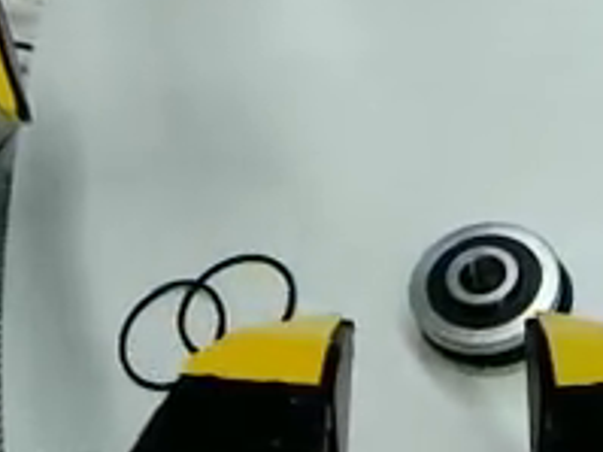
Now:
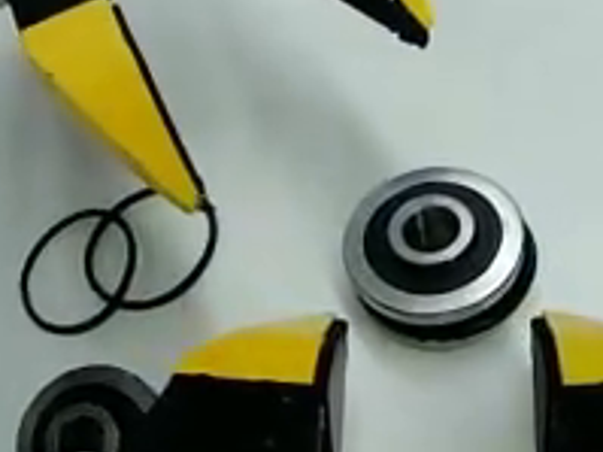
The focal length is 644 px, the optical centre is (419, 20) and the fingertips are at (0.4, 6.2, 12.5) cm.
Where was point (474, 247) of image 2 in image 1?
[518, 287]
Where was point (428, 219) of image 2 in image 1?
[480, 267]
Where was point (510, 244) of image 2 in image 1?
[549, 282]
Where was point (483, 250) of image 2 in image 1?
[526, 289]
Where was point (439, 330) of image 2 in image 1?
[491, 358]
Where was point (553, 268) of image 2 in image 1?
[581, 300]
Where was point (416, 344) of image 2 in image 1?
[473, 371]
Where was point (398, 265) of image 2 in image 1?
[456, 306]
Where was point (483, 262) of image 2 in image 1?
[526, 299]
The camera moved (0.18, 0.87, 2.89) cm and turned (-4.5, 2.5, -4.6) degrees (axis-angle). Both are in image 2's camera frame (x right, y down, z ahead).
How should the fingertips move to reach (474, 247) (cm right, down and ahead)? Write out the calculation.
Match in image 1: (518, 287)
Lens distortion: too large to triangulate
Depth ≈ 13.4 cm
Right of the camera ≈ 1.2 cm
Down from the camera ≈ 4.9 cm
From the fingertips = (right, down, depth) - fingertips = (1.2, 4.9, 13.4) - (0.4, 6.2, 12.5) = (0.8, -1.3, 0.9) cm
Would the fingertips close on that exact spot? maybe
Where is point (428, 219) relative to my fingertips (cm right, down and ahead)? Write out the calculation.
Match in image 1: (480, 267)
Lens distortion: too large to triangulate
Depth ≈ 14.1 cm
Right of the camera = (x - centre x) * depth / focal length = (428 - 419) * 14.1 / 644 = 0.2 cm
Down from the camera = (y - centre y) * depth / focal length = (219 - 20) * 14.1 / 644 = 4.4 cm
From the fingertips = (right, down, depth) - fingertips = (0.2, 4.4, 14.1) - (0.4, 6.2, 12.5) = (-0.2, -1.8, 1.6) cm
Would the fingertips close on that exact spot? no
